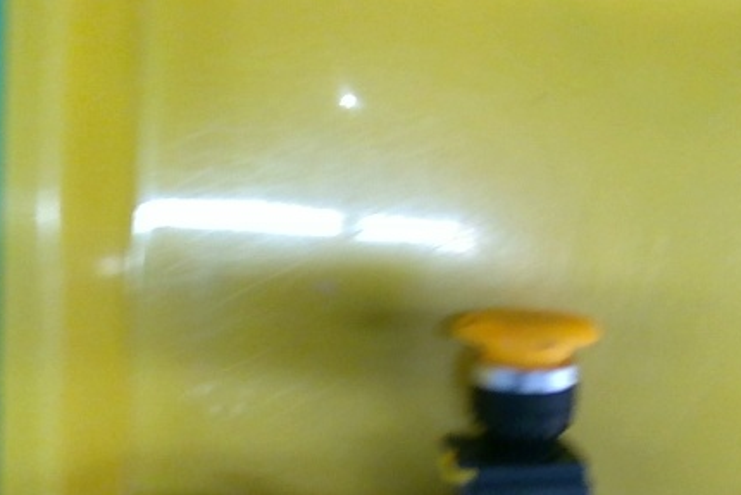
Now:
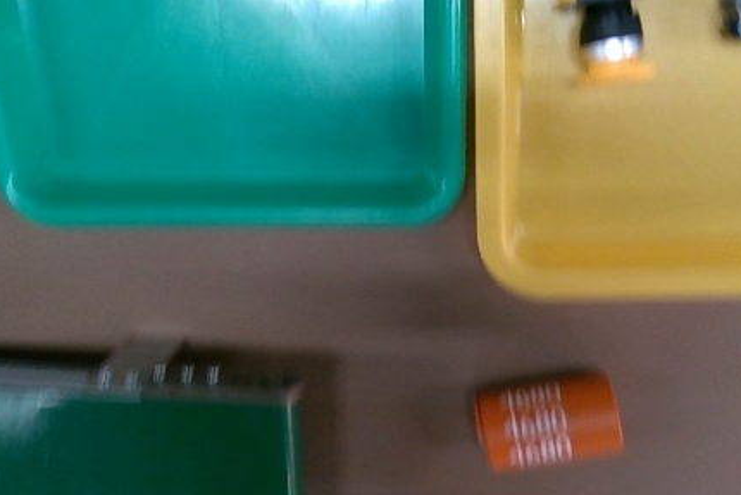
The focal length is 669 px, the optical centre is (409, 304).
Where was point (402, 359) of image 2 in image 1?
out of view
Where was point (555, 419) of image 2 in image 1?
out of view
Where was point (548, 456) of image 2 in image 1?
out of view
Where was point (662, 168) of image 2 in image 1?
out of view
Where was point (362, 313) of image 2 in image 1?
out of view
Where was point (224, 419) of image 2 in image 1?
out of view
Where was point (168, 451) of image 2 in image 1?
out of view
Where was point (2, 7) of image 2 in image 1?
out of view
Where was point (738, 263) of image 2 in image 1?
out of view
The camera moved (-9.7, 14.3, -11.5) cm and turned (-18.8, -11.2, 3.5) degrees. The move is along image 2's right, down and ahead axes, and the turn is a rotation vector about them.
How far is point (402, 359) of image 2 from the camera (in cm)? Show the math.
In image 1: out of view, so can't triangulate
Estimated depth ~ 40.6 cm
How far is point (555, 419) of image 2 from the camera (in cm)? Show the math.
In image 1: out of view, so can't triangulate
Estimated depth ~ 37.8 cm
